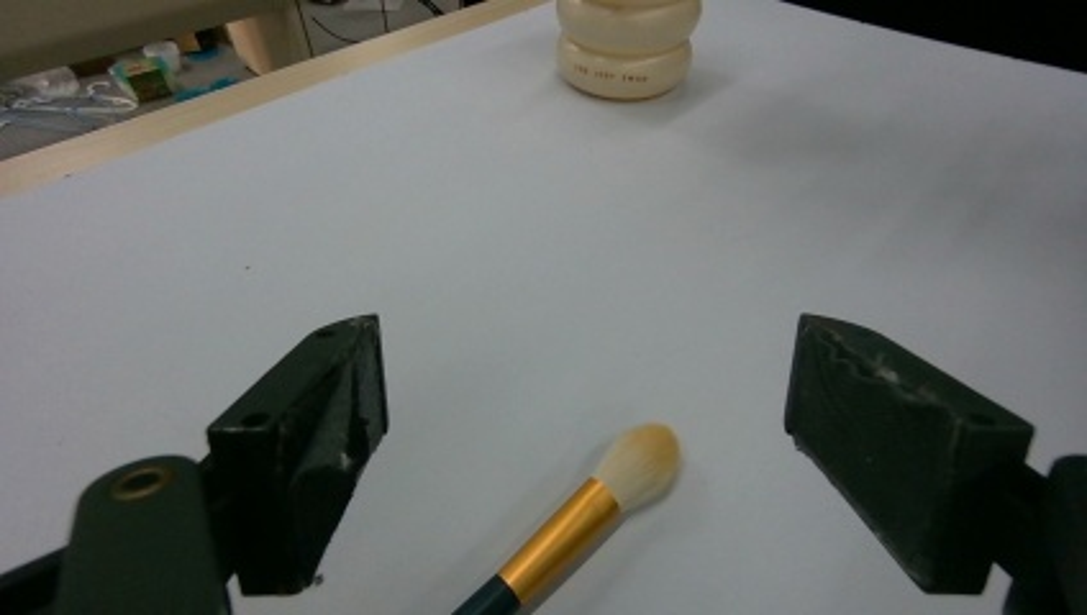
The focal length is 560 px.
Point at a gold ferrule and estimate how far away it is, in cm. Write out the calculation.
Location: (578, 524)
Edges: (543, 525), (576, 557)
Size in the image = sqrt((576 - 543)**2 + (557 - 525)**2) = 46 px
Actual size ~ 1.5 cm
Distance = focal length * actual size / size in the image = 560 * 1.5 / 46 = 18.3 cm
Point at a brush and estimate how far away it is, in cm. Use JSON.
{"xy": [631, 477], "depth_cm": 19.5}
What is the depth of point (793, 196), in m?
0.333
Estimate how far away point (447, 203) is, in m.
0.328
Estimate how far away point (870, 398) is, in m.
0.078
